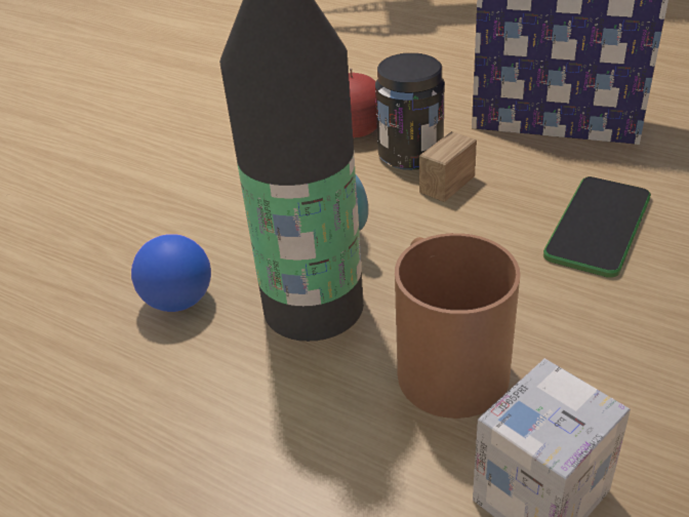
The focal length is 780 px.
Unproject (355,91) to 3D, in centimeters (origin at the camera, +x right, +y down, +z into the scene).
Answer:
(1.2, -18.3, 86.0)

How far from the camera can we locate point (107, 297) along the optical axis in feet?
2.341

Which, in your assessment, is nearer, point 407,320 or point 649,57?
point 407,320

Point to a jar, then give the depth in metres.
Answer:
[408,108], 0.794 metres

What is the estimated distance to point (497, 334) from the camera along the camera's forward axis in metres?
0.536

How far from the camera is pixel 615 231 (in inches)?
28.68

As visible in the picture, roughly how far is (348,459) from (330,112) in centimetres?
24.4

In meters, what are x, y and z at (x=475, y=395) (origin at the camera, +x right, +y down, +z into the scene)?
(0.095, 0.100, 0.566)

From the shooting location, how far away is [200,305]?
69.8 cm

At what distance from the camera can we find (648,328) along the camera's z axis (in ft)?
2.093

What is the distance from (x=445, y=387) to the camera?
0.560 meters

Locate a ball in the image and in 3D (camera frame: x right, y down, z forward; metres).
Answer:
(171,273), at (-0.142, 0.012, 0.649)

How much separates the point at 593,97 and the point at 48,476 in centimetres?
64.5

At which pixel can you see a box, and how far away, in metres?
(548, 447), 0.451 metres

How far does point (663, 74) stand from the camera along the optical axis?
0.988 metres

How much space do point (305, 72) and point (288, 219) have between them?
0.114 m

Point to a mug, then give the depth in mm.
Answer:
(450,343), 531 mm

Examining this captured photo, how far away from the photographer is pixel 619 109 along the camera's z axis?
0.841 m

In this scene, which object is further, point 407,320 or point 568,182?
point 568,182

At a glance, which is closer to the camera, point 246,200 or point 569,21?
point 246,200

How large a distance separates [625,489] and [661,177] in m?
0.400
